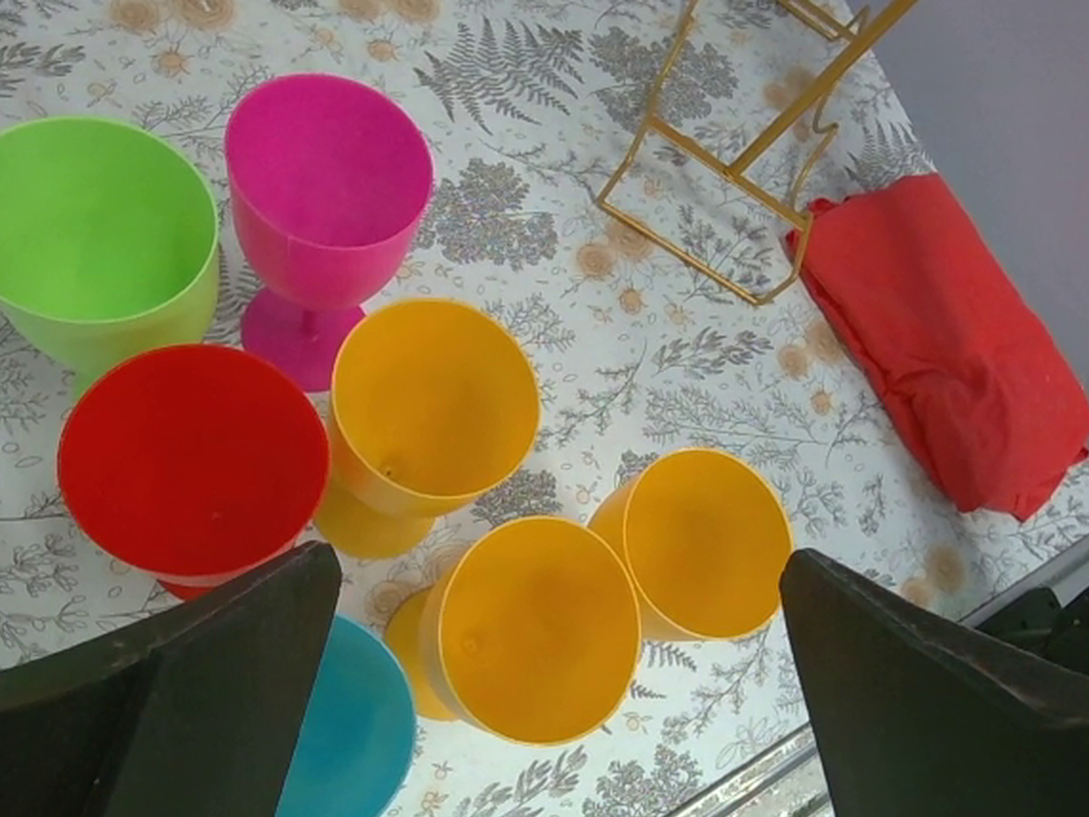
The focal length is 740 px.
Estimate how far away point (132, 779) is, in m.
0.081
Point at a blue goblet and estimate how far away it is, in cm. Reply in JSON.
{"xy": [346, 737], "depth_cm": 26.8}
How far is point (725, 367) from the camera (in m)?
0.557
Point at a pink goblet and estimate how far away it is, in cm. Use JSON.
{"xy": [327, 163], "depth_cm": 34.7}
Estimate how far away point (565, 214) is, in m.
0.542
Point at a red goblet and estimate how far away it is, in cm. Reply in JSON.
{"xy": [193, 459], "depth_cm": 29.4}
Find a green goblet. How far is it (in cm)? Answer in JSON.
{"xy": [84, 220], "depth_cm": 30.5}
